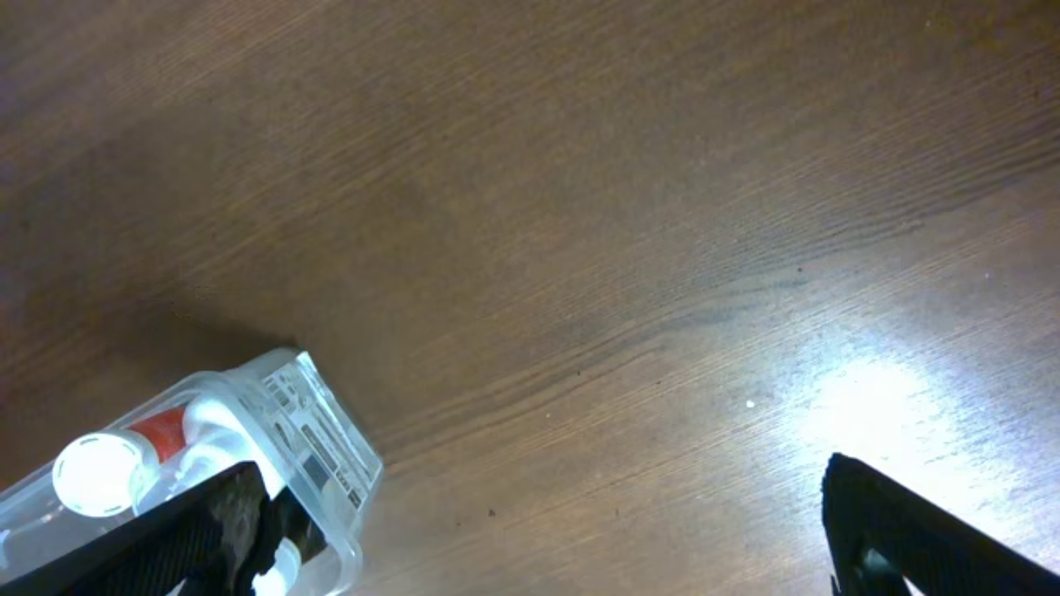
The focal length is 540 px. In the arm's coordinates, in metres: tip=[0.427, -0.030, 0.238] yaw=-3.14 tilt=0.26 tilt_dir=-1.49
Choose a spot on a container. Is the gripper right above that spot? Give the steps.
Container: pixel (274, 391)
Where the gripper would land: (535, 284)
Gap right in the picture ≈ -0.137 m
Gap up in the picture ≈ -0.048 m
Picture right, in the arm's axes = (cos(yaw), sin(yaw)) = (cos(-3.14), sin(-3.14)) = (-1.000, -0.002)
Picture up, in the arm's axes = (-sin(yaw), cos(yaw)) = (0.002, -1.000)
Move = gap right · picture right + gap up · picture up = -0.137 · (-1.000, -0.002) + (-0.048) · (0.002, -1.000) = (0.137, 0.048) m
New position = tip + move = (0.427, -0.030) + (0.137, 0.048) = (0.564, 0.018) m
Distance to move = √(0.137² + 0.048²) = 0.145 m
Lined up (within 0.02 m)? 0.145 ≥ 0.02, so no
